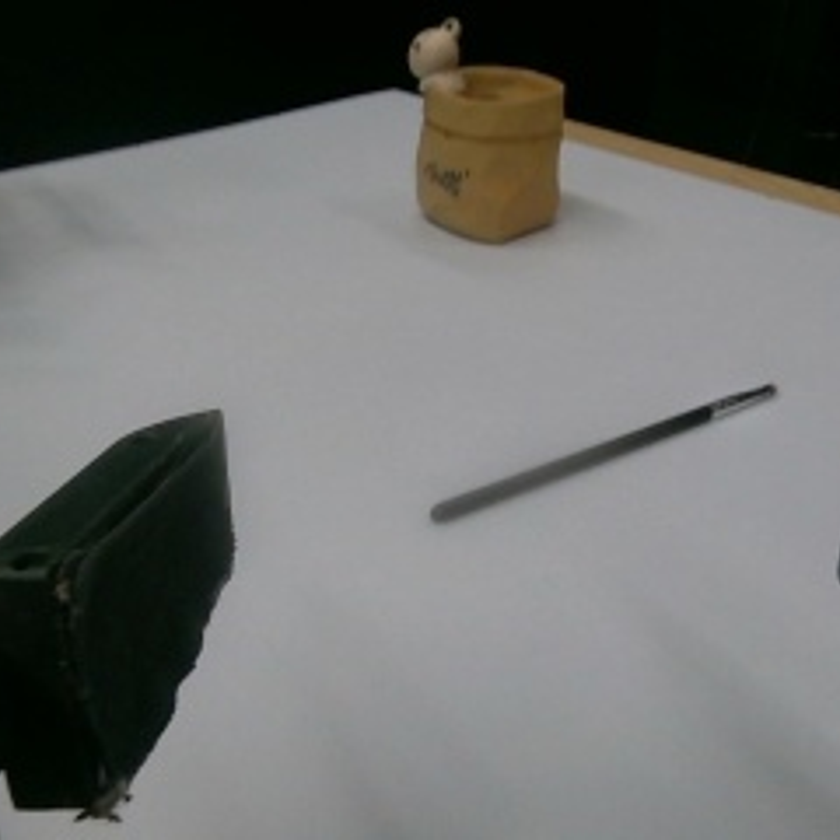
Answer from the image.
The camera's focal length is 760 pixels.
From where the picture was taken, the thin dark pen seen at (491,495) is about 10.0 in away.
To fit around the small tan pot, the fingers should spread 3.0 in.
